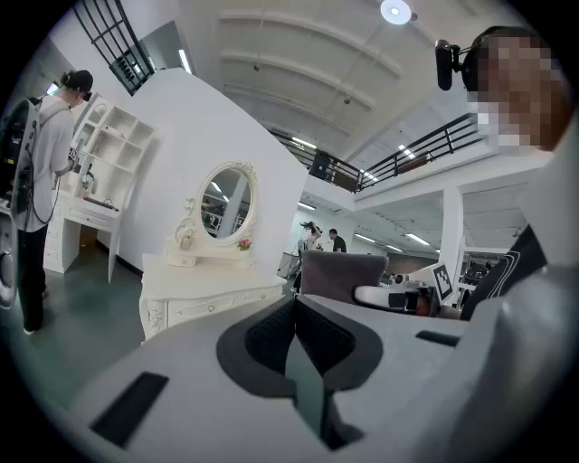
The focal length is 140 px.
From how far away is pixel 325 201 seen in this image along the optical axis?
356.0 centimetres

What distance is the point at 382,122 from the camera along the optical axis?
312.7 cm

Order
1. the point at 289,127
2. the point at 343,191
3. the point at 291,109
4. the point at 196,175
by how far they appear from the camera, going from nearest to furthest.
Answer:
the point at 196,175 < the point at 343,191 < the point at 291,109 < the point at 289,127

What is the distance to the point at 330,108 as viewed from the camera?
4009mm

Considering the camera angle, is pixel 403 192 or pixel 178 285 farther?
pixel 403 192

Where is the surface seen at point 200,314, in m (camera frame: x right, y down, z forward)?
(-0.425, 0.403, 0.509)

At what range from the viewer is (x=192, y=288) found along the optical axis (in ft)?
1.714

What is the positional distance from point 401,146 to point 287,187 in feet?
17.155

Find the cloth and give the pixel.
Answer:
(342, 273)

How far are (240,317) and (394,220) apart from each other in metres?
4.538

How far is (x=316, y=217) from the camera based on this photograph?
450.8 centimetres

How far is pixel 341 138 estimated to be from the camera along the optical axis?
4.988 m

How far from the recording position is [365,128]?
386.2 centimetres

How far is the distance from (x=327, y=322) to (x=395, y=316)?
0.135 ft

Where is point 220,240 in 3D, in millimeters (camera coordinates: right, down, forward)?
(-552, 90, 994)

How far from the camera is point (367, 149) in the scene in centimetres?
440.3

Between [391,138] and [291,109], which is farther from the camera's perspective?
[291,109]

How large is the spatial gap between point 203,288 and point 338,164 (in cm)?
427.5
